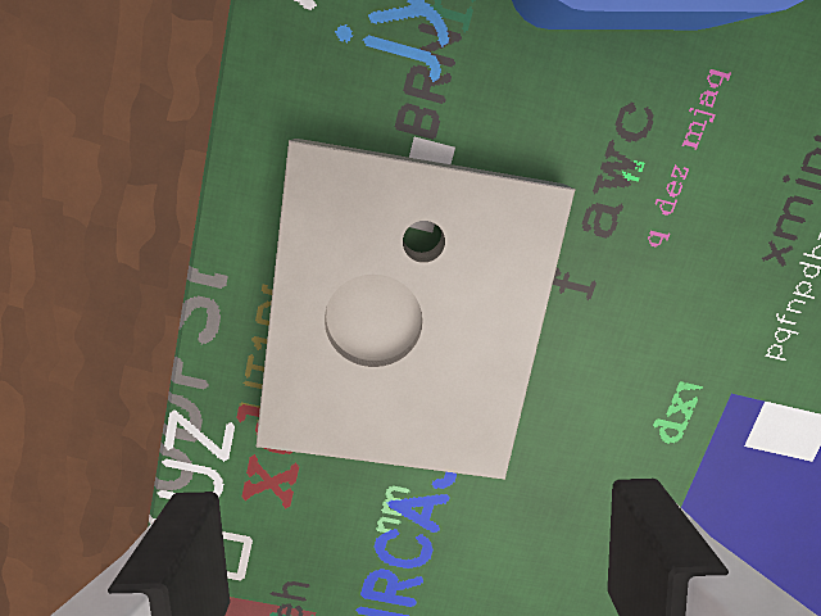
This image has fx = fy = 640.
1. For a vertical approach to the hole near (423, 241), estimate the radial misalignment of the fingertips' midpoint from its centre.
31mm
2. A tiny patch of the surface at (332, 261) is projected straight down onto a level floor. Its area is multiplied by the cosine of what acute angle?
0 degrees
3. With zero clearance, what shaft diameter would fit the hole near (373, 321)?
36mm
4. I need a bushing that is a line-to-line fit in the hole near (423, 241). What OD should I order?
15mm
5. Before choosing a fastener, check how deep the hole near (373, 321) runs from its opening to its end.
6mm
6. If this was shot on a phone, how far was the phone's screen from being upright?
72 degrees
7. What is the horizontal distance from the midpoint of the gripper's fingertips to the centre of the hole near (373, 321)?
11mm
